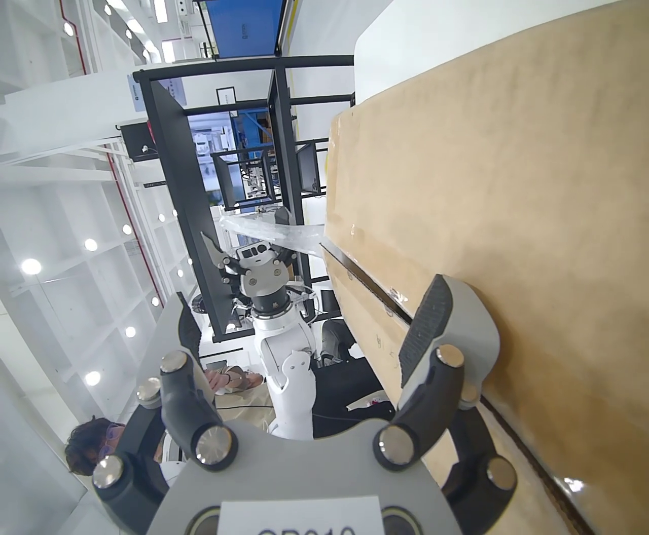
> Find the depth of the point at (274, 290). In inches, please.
about 14.1 inches
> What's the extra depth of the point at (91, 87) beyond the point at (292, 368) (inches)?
about 81.4 inches
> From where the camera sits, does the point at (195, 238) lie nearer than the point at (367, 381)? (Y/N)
Y
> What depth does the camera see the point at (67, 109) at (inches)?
about 99.1 inches
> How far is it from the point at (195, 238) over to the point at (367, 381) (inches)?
about 28.9 inches
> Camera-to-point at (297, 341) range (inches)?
about 15.5 inches
